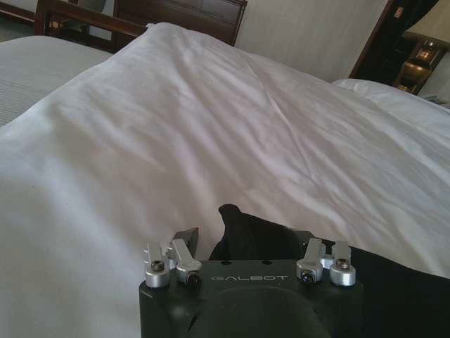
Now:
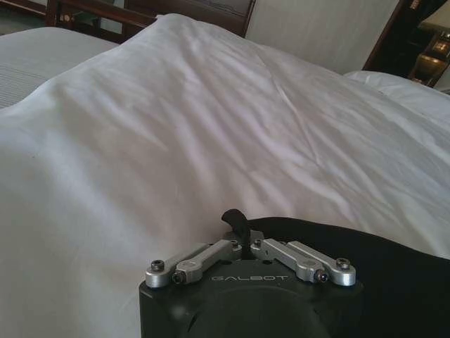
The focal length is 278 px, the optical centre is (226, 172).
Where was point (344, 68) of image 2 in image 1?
[332, 75]
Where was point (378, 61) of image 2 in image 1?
[365, 68]
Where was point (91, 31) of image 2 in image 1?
[80, 37]
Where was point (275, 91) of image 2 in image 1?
[268, 104]
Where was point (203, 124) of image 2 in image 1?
[199, 141]
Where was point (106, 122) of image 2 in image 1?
[104, 144]
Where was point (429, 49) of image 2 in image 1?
[413, 57]
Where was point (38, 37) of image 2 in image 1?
[27, 47]
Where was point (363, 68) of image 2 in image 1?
[350, 75]
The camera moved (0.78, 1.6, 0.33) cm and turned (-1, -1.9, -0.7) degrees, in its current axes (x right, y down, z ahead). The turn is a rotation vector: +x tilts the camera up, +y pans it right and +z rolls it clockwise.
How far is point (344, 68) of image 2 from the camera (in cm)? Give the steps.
In image 1: (332, 75)
Lens distortion: small
Corrected for the turn = (332, 75) rotated by (1, 1.9, 0.7) degrees = (345, 70)
Parallax in y = 70 - 68 = 2 px, too small to triangulate
Depth by eye ≈ 338.3 cm
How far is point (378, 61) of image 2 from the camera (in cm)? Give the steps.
In image 1: (365, 68)
Lens distortion: small
Corrected for the turn = (365, 68) rotated by (1, 1.9, 0.7) degrees = (379, 62)
Parallax in x = 379 - 378 = 1 px, too small to triangulate
Depth by eye ≈ 321.8 cm
